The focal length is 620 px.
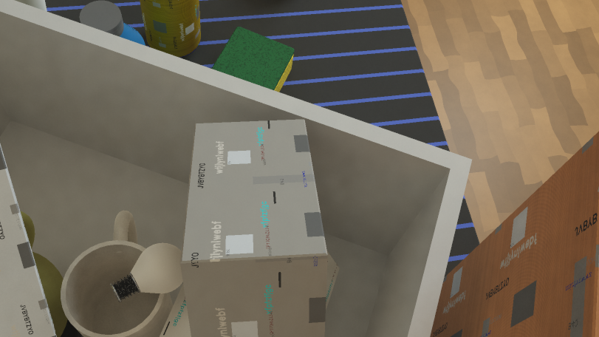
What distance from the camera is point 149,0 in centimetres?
53.8

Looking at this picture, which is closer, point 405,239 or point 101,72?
point 101,72

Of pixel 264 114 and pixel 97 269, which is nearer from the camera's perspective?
pixel 264 114

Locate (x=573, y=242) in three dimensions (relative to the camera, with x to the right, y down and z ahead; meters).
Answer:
(0.118, 0.032, 0.268)

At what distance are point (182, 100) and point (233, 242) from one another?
16.5 centimetres

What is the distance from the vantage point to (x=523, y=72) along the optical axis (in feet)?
5.50

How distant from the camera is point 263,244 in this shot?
0.957 feet

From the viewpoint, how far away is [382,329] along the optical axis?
42.9cm

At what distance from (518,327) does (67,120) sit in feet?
1.27

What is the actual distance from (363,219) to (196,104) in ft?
0.53

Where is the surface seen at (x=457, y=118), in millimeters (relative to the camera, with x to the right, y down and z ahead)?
(402, -127, 1586)

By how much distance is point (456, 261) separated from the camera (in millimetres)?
545

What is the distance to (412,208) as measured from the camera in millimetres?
450

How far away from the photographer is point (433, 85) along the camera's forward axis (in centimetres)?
162.6

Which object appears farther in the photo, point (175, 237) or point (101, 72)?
point (175, 237)

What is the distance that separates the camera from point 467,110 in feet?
5.25

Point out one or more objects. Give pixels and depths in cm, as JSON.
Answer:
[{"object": "bulb", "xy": [152, 272], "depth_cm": 38.3}, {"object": "box", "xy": [253, 242], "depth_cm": 29.3}, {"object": "mug", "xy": [103, 306], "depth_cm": 48.9}]

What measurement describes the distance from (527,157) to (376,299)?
3.824 feet
